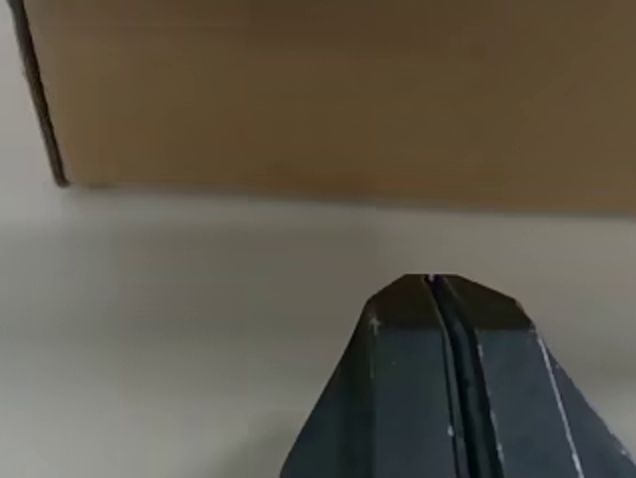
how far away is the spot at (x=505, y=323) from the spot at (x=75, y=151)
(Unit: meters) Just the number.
0.074
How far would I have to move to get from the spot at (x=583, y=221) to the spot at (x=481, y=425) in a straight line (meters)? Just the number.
0.082
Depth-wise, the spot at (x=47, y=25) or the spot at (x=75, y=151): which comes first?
spot at (x=47, y=25)
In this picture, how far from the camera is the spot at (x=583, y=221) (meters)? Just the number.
0.135
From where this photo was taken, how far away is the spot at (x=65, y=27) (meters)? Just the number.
0.098
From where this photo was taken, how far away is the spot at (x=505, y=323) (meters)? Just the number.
0.073
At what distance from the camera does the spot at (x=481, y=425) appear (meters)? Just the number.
0.062
